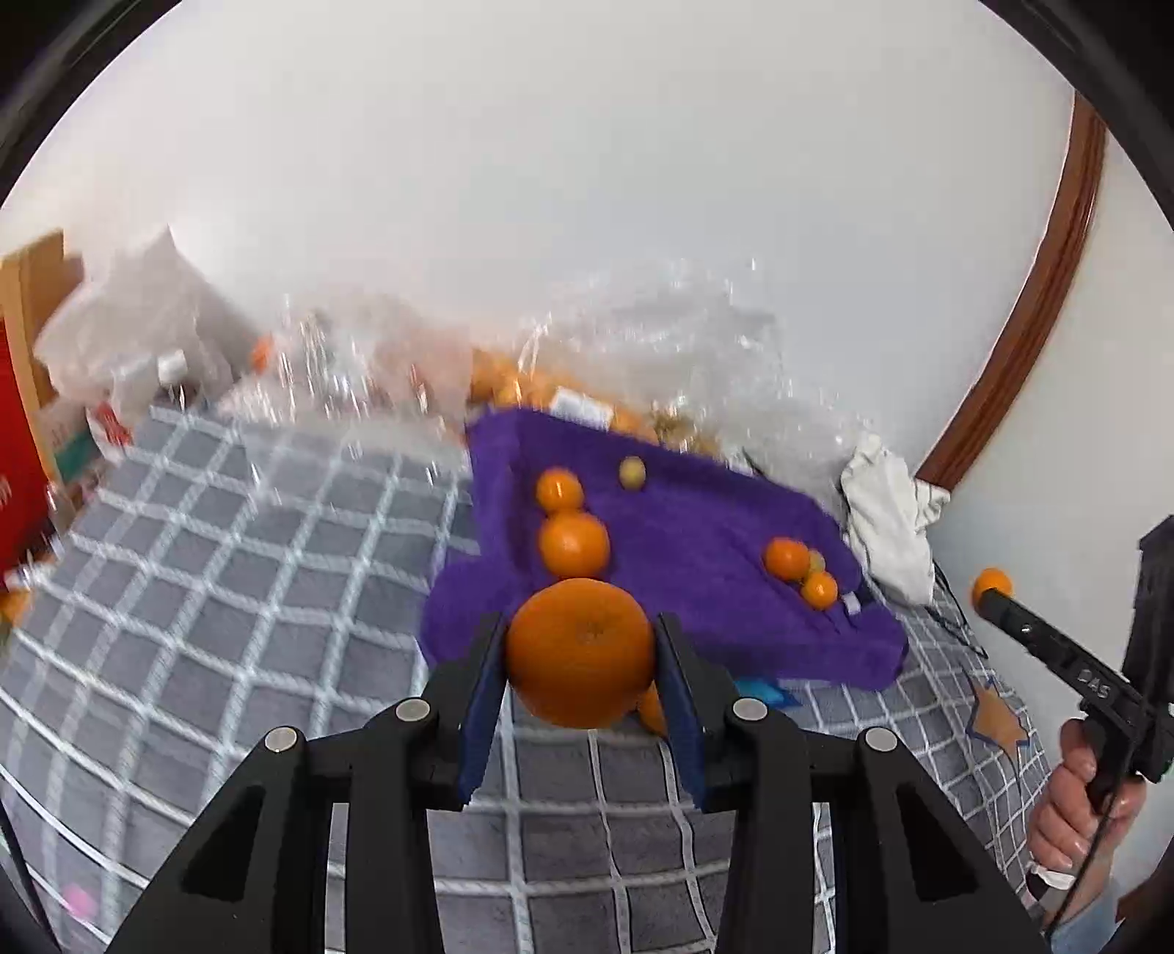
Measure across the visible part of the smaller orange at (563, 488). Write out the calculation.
Physical size ~ 3.1 cm
Edge pixels: (536, 493), (581, 486)
Size in pixels = sqrt((581 - 536)**2 + (493 - 486)**2) = 46 px
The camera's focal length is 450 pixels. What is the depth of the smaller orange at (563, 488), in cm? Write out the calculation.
Distance = focal length * physical size / size in pixels = 450 * 3.1 / 46 = 30.3 cm
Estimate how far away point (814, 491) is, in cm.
52.7
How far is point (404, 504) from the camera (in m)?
0.274
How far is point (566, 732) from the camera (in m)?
0.200
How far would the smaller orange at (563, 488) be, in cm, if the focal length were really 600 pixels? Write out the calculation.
Distance = focal length * physical size / size in pixels = 600 * 3.1 / 46 = 40.4 cm
